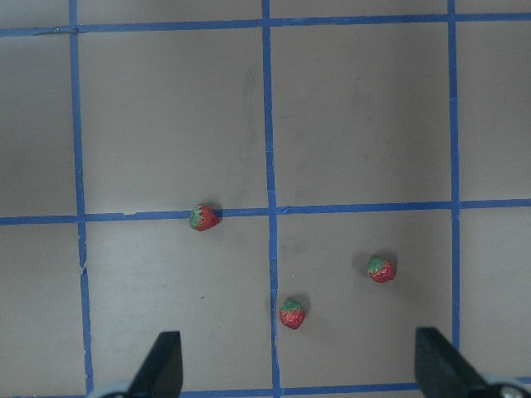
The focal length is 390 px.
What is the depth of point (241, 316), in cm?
50.1
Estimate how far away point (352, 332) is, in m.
0.51
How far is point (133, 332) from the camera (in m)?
0.50
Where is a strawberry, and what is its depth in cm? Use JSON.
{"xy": [292, 311], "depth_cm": 47.6}
